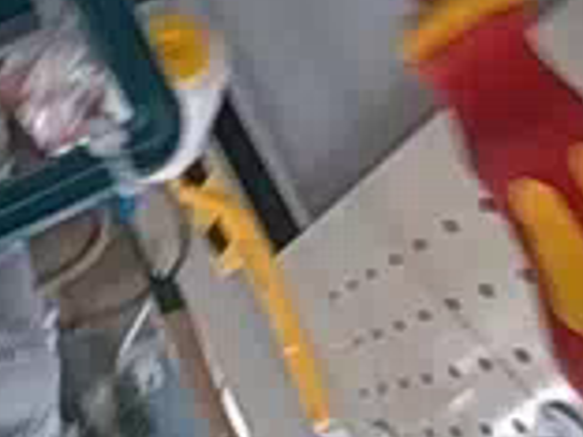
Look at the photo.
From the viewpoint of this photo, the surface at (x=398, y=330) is 411 mm away.
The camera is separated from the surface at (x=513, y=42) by 136 mm.
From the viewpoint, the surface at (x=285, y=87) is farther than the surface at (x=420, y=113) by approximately 109 mm.
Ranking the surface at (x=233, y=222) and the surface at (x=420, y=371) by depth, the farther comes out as the surface at (x=420, y=371).
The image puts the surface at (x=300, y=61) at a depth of 455 mm.
